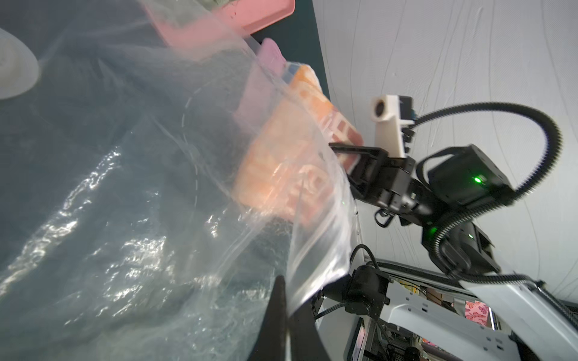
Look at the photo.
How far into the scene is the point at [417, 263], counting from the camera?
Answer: 722mm.
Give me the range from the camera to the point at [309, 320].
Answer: 68mm.
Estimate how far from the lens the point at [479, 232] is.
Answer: 261mm.
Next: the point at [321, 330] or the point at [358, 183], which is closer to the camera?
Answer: The point at [358, 183].
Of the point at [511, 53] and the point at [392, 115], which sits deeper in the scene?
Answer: The point at [511, 53].
